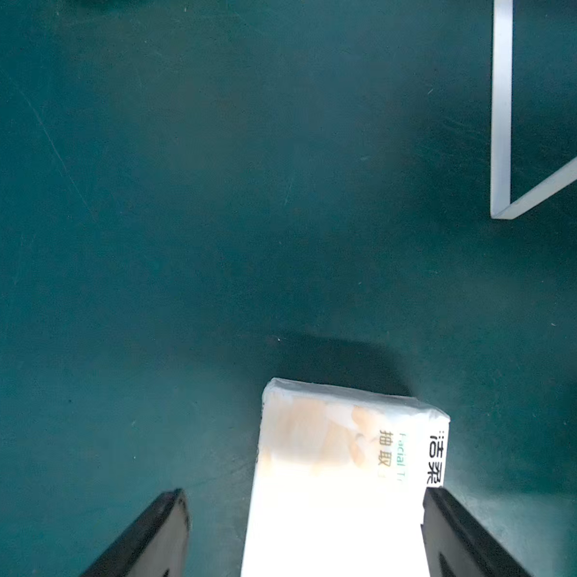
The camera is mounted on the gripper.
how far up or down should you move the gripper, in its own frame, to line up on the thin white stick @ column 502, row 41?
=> 5.3 in up
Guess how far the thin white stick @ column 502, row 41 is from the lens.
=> 8.1 in
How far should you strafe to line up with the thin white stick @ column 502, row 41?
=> 5.0 in to the right
